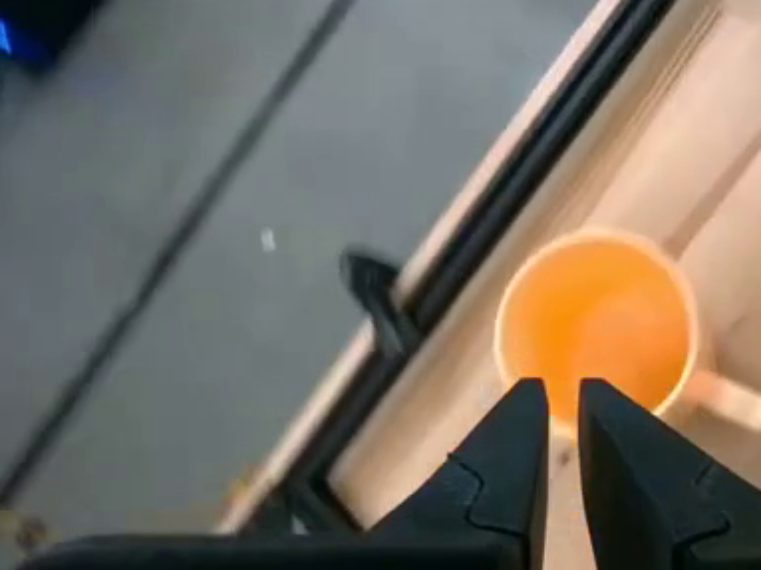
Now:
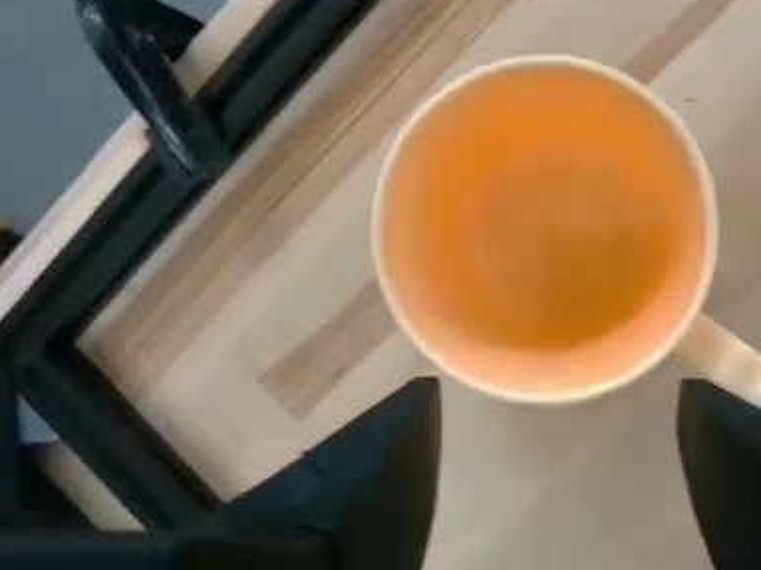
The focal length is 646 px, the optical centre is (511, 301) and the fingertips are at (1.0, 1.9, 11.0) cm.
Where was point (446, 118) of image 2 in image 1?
[537, 279]
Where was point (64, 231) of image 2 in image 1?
[321, 402]
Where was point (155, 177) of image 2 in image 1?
[376, 359]
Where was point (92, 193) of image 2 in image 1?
[338, 375]
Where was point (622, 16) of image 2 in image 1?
[662, 209]
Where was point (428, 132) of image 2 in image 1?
[522, 290]
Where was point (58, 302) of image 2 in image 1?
[316, 452]
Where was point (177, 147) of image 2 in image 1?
[391, 336]
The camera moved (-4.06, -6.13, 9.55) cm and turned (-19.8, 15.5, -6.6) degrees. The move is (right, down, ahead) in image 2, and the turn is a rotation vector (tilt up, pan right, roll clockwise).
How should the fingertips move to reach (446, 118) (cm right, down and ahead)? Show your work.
In image 1: (537, 279)
Lens distortion: small
Corrected for the turn = (537, 279) rotated by (19.8, -15.5, 6.6) degrees = (370, 31)
Disparity in y = 31 - 118 = -87 px
Pixels from centre = 31 - 301 = -270 px
Depth = (focal length × move down - pixels from centre × move ahead) / disparity = (646 × (-6.13) - (-270) × 9.55) / (-87) = (-3959.98 - (-2578.5)) / (-87) = -1381.48 / (-87) = 15.9 cm
Right of the camera = (x - centre x) × depth / focal length = (446 - 511) × 15.9 / 646 = -1.6 cm
Down from the camera = (y - centre y) × depth / focal length = (118 - 301) × 15.9 / 646 = -4.5 cm
From the fingertips = (right, down, depth) - fingertips = (-1.6, -4.5, 15.9) - (1.0, 1.9, 11.0) = (-2.6, -6.4, 4.9) cm
Between the fingers? no
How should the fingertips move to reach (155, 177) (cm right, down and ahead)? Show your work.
In image 1: (376, 359)
Lens distortion: small
Corrected for the turn = (376, 359) rotated by (19.8, -15.5, 6.6) degrees = (174, 95)
Disparity in y = 95 - 177 = -82 px
Pixels from centre = 95 - 301 = -206 px
Depth = (focal length × move down - pixels from centre × move ahead) / disparity = (646 × (-6.13) - (-206) × 9.55) / (-82) = (-3959.98 - (-1967.3)) / (-82) = -1992.68 / (-82) = 24.3 cm
Right of the camera = (x - centre x) × depth / focal length = (155 - 511) × 24.3 / 646 = -13.4 cm
Down from the camera = (y - centre y) × depth / focal length = (177 - 301) × 24.3 / 646 = -4.7 cm
From the fingertips = (right, down, depth) - fingertips = (-13.4, -4.7, 24.3) - (1.0, 1.9, 11.0) = (-14.4, -6.6, 13.3) cm
Between the fingers? no
